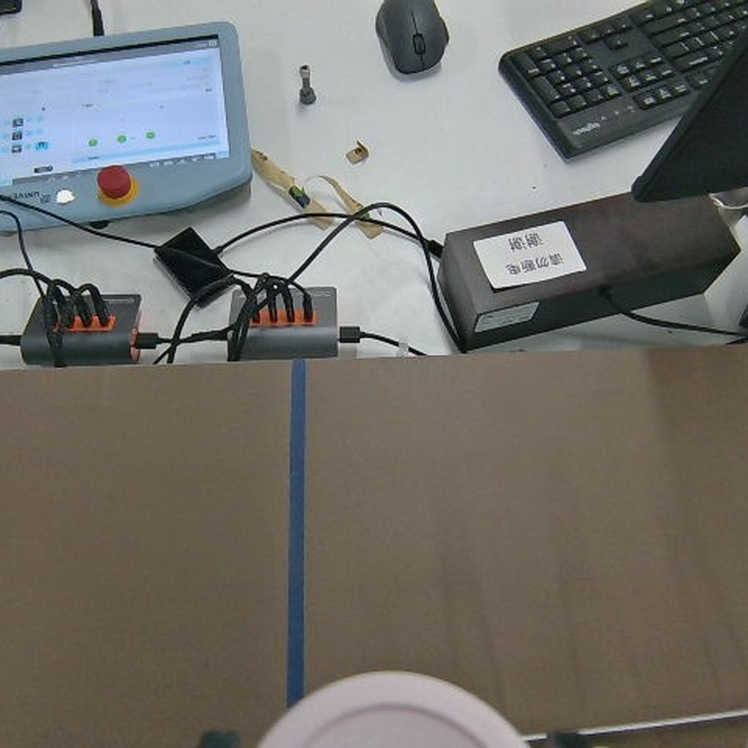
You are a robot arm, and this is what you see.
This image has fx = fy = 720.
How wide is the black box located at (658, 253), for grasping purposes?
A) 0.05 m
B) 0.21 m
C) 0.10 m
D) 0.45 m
C
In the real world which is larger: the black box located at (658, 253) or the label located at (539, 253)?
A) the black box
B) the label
A
